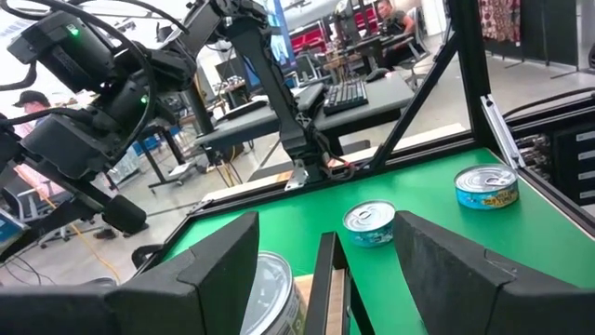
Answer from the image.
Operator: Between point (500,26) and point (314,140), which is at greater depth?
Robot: Point (500,26).
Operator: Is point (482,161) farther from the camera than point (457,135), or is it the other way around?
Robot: Point (457,135).
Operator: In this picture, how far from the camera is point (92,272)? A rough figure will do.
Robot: Roughly 2847 mm.
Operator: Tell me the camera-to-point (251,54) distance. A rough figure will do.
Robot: Roughly 574 mm.
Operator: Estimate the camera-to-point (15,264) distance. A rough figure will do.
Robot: Roughly 3500 mm.
